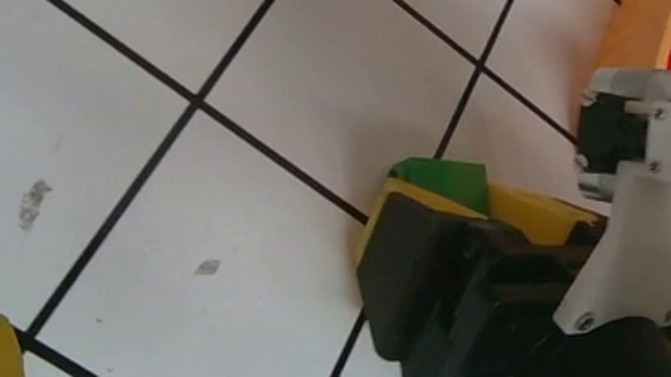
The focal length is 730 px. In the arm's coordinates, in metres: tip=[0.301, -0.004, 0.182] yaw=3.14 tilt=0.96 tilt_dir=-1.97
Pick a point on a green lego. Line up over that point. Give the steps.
Green lego: pixel (443, 183)
Where the gripper would land: (114, 374)
Offset right in the image ≈ 0.117 m
Offset up in the image ≈ 0.073 m
Image right, in the arm's axes = (cos(yaw), sin(yaw)) = (cos(3.14), sin(3.14)) = (-1.000, 0.002)
Image up, in the arm's axes = (-sin(yaw), cos(yaw)) = (-0.002, -1.000)
Move = offset right · image right + offset up · image up = 0.117 · (-1.000, 0.002) + 0.073 · (-0.002, -1.000) = (-0.117, -0.073) m
New position = tip + move = (0.301, -0.004) + (-0.117, -0.073) = (0.184, -0.077) m
Length of the move = √((-0.117)² + (-0.073)²) = 0.138 m
Lined up before the move (within 0.02 m)? 0.138 ≥ 0.02, so no
